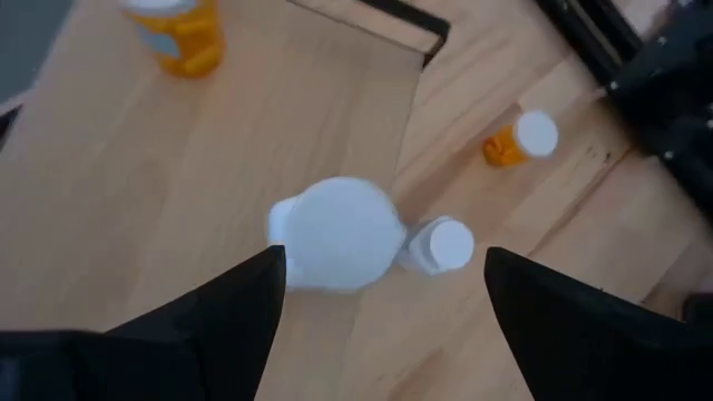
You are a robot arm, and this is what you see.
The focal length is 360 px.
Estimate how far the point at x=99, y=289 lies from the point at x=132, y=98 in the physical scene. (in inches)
approx. 3.9 in
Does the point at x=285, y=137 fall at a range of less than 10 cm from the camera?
no
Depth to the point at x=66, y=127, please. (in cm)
approx. 18.3 cm
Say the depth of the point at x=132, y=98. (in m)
approx. 0.192 m
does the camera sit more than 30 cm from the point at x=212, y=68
no
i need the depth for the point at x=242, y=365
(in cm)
approx. 7.5 cm
